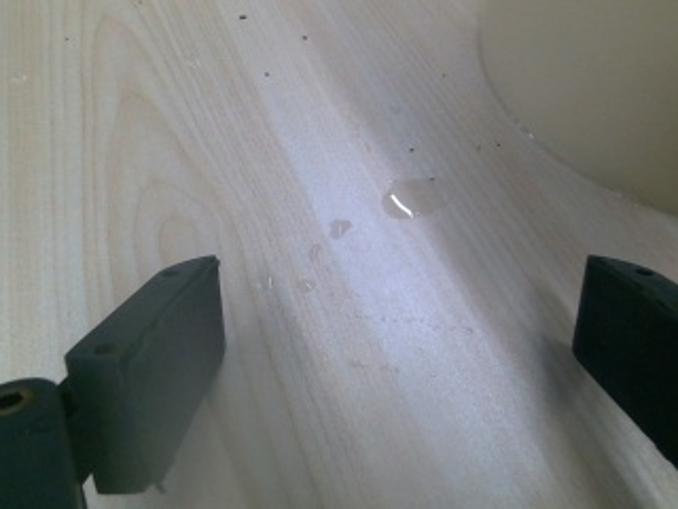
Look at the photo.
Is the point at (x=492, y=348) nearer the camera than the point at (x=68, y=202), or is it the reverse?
the point at (x=492, y=348)
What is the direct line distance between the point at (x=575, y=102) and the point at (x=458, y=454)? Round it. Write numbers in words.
ten centimetres
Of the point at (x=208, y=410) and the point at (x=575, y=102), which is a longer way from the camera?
the point at (x=575, y=102)
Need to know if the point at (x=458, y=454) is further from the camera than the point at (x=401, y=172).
no
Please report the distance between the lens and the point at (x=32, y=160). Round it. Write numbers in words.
thirteen centimetres
